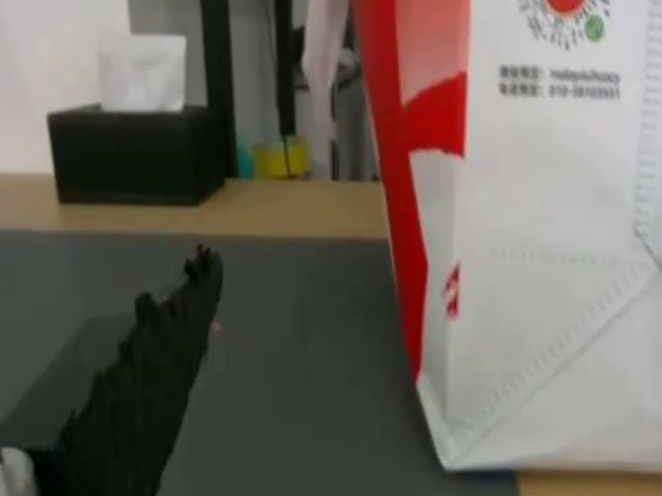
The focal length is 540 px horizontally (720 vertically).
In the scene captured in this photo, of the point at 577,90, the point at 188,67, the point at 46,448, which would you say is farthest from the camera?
the point at 188,67

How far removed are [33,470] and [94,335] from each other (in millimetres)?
23

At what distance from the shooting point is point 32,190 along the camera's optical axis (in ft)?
2.760

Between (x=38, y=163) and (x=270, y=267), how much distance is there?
591 millimetres

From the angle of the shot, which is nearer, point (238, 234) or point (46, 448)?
point (46, 448)

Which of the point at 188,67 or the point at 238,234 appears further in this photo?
the point at 188,67

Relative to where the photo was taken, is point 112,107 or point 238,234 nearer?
point 238,234

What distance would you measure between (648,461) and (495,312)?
0.354 feet

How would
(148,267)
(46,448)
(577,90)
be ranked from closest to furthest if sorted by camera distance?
(46,448)
(577,90)
(148,267)

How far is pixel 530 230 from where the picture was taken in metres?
0.257

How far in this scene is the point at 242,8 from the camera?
47.80 inches

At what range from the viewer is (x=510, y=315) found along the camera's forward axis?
10.49 inches

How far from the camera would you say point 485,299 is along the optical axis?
0.879ft

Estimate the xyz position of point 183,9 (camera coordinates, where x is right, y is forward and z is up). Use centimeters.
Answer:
(-26.4, 102.5, 32.6)

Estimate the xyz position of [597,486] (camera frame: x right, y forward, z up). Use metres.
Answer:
(0.153, 0.286, -0.103)

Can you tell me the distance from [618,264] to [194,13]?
37.98 inches

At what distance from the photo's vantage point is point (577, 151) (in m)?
0.246

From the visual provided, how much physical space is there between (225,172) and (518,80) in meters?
0.744

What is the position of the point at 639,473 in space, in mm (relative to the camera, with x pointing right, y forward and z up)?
(182, 290, -100)

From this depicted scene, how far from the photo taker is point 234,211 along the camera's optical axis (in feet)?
2.474

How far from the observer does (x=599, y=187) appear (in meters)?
0.247

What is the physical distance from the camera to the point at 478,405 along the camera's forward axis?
0.917 ft
